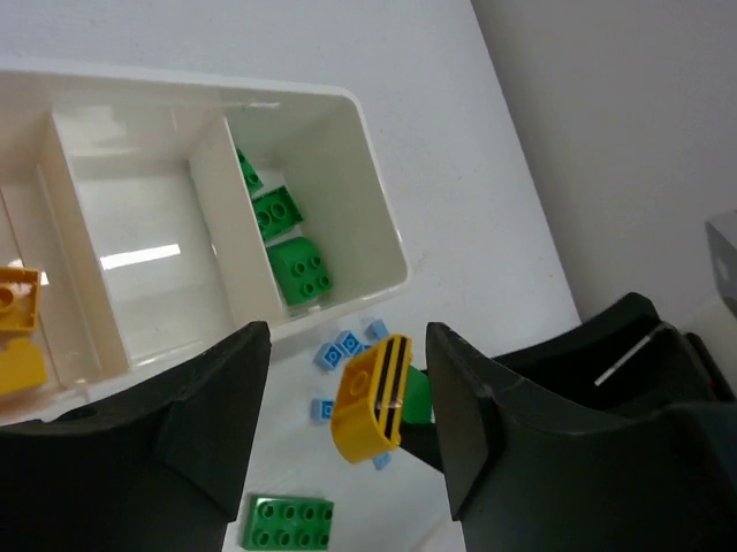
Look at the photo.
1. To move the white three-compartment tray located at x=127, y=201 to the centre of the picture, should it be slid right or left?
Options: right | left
right
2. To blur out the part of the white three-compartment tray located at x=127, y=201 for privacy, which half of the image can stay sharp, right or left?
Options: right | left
right
